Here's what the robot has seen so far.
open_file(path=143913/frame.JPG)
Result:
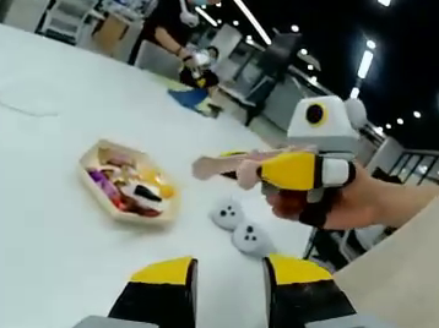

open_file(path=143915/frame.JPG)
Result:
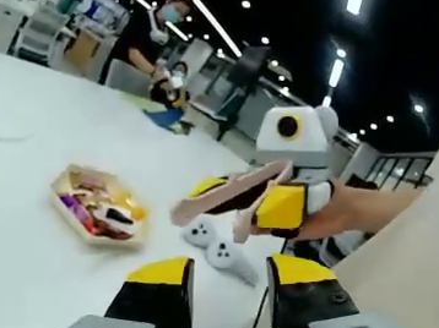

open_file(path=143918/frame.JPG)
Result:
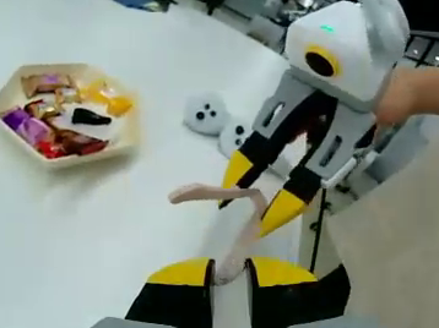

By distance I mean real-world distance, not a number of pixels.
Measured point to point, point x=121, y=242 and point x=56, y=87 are 243mm apart.
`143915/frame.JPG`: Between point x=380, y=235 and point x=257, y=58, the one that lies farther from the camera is point x=257, y=58.
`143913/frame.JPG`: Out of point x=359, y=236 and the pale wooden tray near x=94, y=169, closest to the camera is the pale wooden tray near x=94, y=169.
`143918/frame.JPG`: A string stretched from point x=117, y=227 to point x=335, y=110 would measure 223mm.
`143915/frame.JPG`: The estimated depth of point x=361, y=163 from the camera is 5314mm.
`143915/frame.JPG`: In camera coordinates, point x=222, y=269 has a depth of 529mm.
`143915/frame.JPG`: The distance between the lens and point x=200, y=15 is 5079mm.
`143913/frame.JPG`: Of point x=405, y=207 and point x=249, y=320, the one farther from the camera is point x=249, y=320.
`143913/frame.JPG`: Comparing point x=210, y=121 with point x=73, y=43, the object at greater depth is point x=73, y=43.
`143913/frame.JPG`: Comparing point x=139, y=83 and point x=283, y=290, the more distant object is point x=139, y=83.
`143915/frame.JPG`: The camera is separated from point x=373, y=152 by 5244mm.
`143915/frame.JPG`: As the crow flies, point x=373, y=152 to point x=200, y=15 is 5036mm.
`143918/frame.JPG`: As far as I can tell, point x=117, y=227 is 238mm from the camera.
